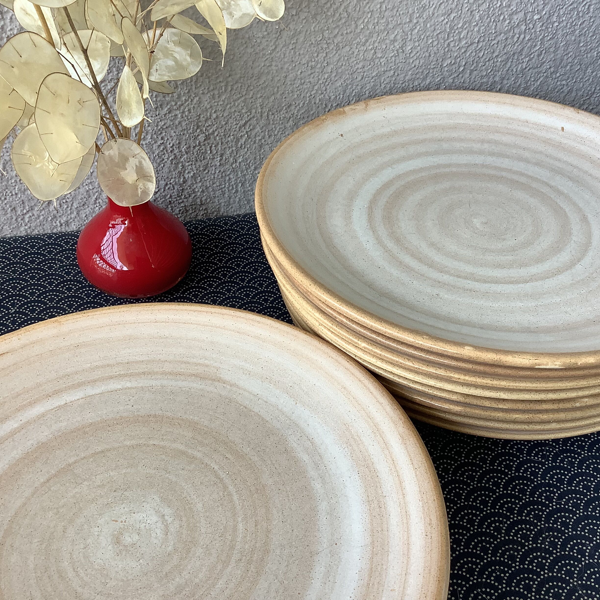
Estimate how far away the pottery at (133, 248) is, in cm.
43.1
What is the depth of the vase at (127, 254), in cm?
43.1
